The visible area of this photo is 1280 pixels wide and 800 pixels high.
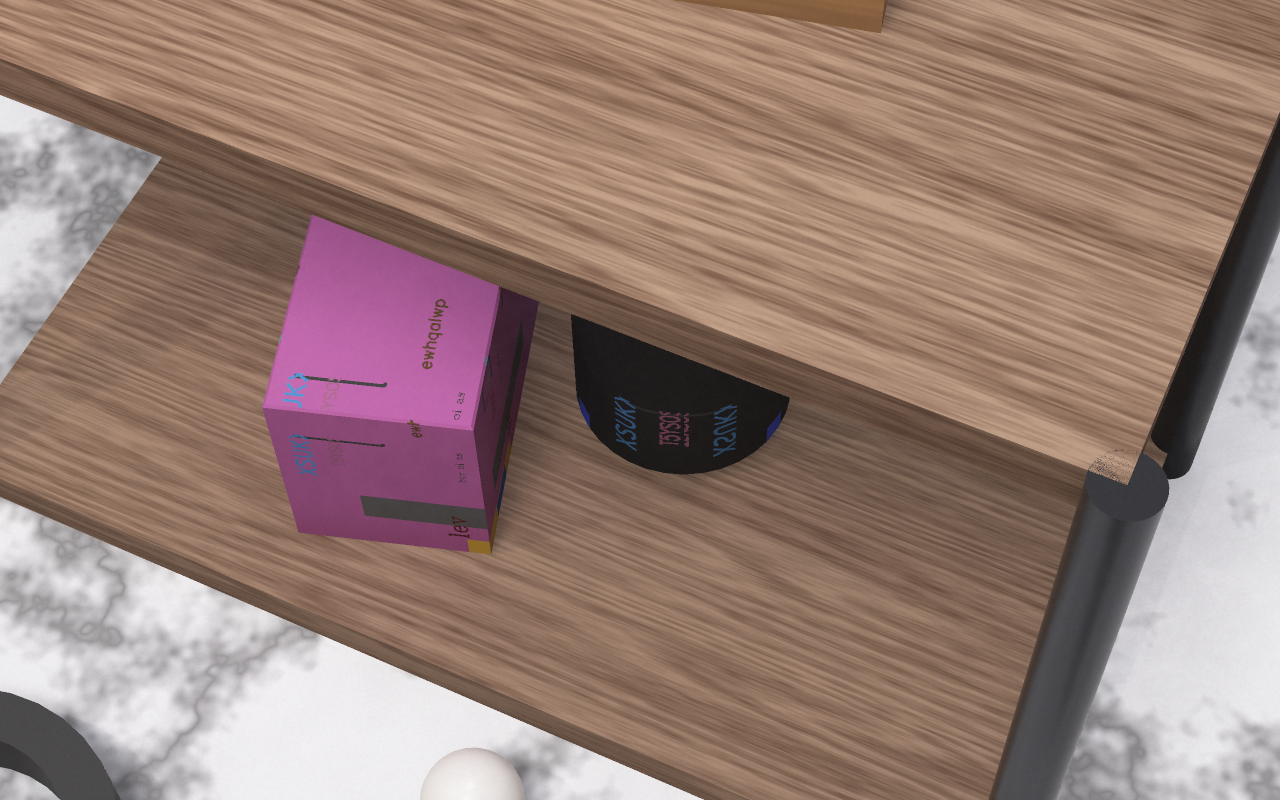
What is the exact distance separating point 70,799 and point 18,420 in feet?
0.451

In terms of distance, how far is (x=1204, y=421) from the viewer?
0.720 m

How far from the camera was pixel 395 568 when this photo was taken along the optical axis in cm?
71.7

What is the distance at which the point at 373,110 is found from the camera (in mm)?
506

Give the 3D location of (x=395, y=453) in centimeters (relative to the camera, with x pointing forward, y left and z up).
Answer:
(67.2, 7.0, -1.5)

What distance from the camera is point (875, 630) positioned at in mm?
704

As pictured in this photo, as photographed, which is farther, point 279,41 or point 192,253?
point 192,253

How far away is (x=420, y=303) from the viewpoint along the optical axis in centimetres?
67.7

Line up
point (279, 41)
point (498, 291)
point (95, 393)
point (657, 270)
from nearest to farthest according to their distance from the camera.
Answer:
point (657, 270) → point (279, 41) → point (498, 291) → point (95, 393)

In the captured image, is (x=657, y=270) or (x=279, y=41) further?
(x=279, y=41)

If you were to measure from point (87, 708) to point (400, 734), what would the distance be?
9.6 centimetres

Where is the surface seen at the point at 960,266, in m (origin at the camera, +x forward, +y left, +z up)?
(0.483, -0.066, 0.028)

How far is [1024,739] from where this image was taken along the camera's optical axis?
0.549 metres

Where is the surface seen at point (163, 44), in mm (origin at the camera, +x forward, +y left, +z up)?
(517, 106, 79)

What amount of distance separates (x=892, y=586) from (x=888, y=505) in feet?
0.093

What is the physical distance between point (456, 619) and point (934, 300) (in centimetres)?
27.1

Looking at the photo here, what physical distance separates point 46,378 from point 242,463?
7.4 centimetres

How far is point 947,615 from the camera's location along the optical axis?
70.6cm

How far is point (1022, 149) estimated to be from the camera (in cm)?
49.9

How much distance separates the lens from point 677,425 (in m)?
0.701

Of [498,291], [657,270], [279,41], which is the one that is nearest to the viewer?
[657,270]

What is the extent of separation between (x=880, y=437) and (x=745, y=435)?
4.9 centimetres

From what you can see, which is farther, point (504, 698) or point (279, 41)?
point (504, 698)
